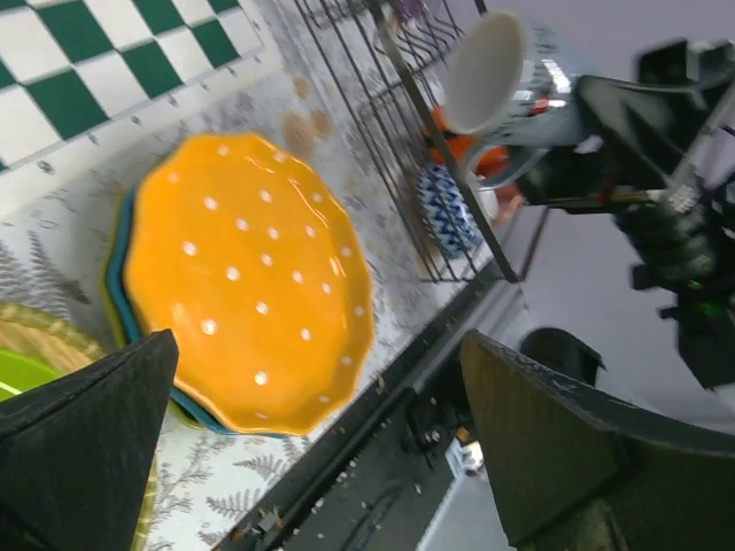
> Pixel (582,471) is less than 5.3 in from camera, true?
yes
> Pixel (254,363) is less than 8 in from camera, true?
no
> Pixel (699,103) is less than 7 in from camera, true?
no
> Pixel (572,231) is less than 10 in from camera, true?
no
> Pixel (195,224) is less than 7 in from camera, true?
no
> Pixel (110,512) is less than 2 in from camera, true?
no
